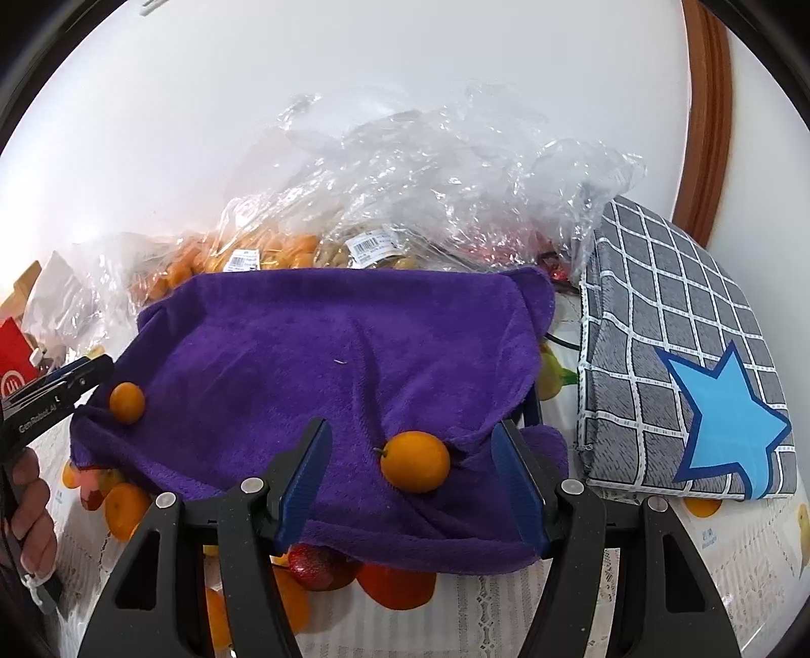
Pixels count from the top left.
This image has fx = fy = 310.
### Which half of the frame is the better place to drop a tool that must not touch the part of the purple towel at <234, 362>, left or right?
right

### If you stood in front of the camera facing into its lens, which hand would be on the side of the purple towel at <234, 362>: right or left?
right

